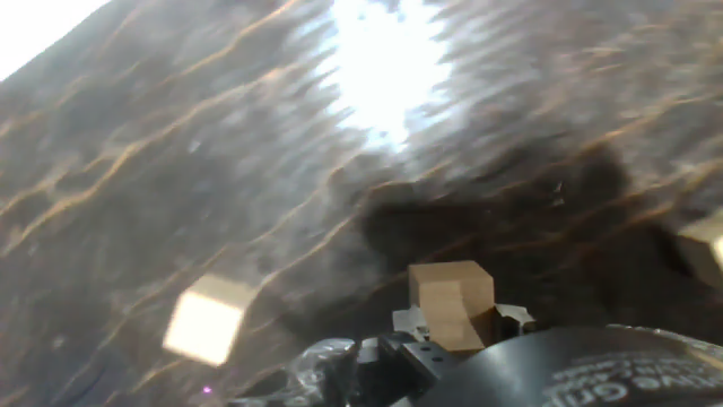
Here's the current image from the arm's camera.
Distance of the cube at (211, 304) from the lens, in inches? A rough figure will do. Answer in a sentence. The camera is separated from the cube at (211, 304) by 10 in.
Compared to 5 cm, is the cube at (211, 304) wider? No
